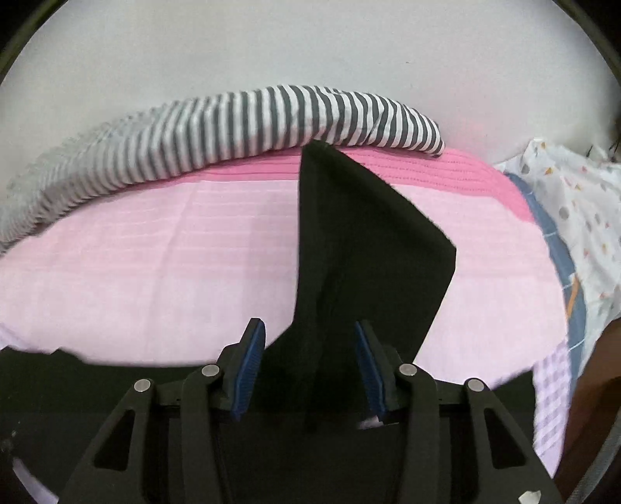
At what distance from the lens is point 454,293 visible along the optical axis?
20.5 cm

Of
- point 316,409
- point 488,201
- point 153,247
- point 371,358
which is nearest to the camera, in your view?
point 371,358

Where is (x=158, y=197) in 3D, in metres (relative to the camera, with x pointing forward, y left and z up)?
(0.251, 0.189, 0.083)

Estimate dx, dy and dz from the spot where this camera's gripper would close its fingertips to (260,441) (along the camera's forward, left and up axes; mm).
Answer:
(2, 35, -89)

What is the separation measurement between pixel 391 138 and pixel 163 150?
0.296 metres

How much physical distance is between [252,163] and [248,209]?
0.262 ft

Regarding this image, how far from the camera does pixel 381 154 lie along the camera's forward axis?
0.303m

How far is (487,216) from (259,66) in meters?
0.406

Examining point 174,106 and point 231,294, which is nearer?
point 231,294

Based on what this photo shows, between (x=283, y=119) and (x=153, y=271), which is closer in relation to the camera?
(x=153, y=271)

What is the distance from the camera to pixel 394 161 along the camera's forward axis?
0.300 m

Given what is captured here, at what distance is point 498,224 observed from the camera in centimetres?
25.9

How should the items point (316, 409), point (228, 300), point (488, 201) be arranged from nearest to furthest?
point (316, 409)
point (228, 300)
point (488, 201)

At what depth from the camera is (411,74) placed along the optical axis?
28.8 centimetres

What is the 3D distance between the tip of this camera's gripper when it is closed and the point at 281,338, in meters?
0.053

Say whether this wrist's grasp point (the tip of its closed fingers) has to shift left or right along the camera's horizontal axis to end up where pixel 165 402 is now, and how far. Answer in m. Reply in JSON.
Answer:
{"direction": "left", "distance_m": 0.051}

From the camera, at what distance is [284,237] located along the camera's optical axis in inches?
8.95

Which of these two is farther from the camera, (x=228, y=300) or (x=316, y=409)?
(x=228, y=300)

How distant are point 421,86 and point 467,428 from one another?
478 millimetres

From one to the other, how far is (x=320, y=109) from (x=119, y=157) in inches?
10.32

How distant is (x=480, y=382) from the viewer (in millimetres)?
63

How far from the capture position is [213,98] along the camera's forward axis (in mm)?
256

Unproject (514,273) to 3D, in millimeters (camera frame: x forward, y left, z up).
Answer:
(221, -262, -14)

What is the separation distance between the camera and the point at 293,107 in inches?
9.64

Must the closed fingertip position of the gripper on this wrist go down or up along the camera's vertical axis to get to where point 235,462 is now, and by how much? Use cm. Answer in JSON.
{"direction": "down", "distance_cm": 10.6}

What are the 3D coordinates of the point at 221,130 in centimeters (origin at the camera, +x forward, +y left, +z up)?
(23.8, 10.2, 15.7)

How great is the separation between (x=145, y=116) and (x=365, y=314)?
37.6 cm
